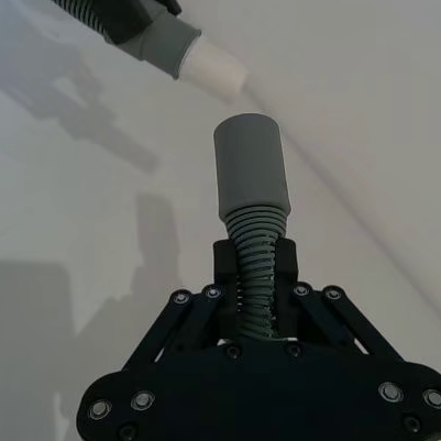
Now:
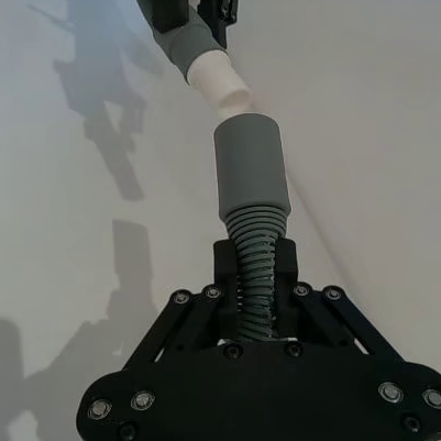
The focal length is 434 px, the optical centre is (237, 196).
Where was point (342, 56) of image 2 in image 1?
out of view
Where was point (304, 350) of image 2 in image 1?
on the gripper
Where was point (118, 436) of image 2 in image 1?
on the gripper
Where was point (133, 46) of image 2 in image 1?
out of view
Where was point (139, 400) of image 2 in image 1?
on the gripper
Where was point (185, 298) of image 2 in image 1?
on the gripper
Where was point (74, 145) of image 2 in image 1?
out of view
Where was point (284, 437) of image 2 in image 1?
on the gripper
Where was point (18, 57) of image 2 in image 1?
out of view
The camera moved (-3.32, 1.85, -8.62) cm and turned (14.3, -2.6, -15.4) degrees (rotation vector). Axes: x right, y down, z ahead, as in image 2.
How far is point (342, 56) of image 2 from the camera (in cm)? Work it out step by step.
Same point in image 1: out of view, so can't triangulate
Depth by eye ≈ 60.7 cm
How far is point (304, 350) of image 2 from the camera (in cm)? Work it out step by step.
Same point in image 1: it moves with the camera, so can't triangulate
Depth by eye ≈ 11.9 cm
